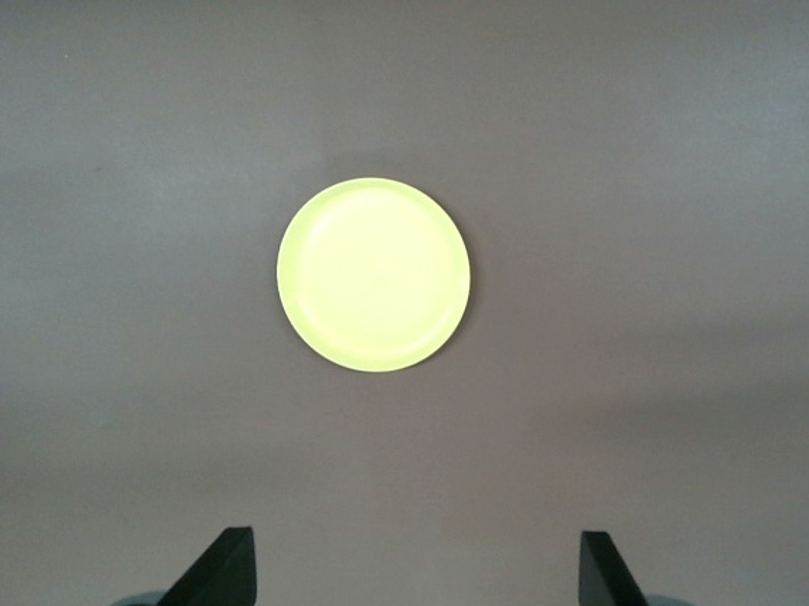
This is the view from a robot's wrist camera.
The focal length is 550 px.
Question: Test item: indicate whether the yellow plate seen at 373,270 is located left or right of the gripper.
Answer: left

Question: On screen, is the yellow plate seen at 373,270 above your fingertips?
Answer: yes

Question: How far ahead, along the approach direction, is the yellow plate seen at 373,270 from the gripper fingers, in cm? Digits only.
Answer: 38.4

